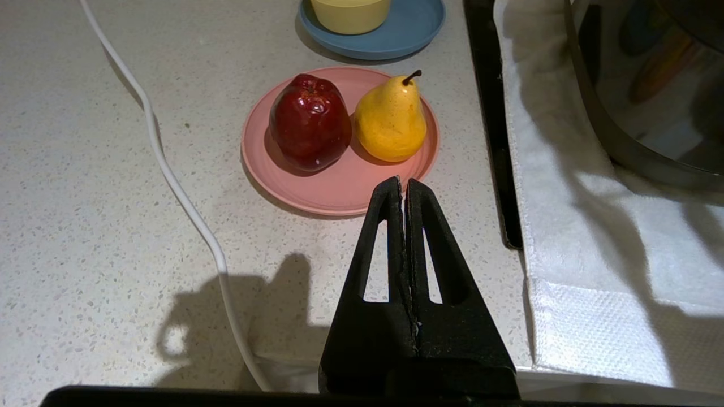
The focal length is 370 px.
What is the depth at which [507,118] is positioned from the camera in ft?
1.314

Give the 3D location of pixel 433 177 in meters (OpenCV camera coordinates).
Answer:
(0.071, -0.031, 0.372)

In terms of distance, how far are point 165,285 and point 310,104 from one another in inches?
7.84

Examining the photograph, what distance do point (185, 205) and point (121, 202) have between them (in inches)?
2.56

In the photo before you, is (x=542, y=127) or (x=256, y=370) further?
(x=542, y=127)

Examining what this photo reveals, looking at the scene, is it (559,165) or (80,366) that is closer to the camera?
(80,366)

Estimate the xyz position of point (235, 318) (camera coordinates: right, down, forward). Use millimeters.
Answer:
(-104, 89, 298)

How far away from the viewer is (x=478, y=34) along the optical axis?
49.8 centimetres

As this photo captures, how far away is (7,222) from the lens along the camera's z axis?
1.132 ft

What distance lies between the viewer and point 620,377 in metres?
0.284

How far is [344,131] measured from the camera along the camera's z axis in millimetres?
342

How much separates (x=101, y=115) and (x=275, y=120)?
0.788 ft

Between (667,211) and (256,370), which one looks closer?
(256,370)

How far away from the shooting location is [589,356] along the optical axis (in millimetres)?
291

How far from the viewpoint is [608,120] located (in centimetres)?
34.6

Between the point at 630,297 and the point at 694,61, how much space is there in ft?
0.616

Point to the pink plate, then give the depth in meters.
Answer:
(339, 193), 0.358 meters

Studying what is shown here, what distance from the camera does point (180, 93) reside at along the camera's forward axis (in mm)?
434
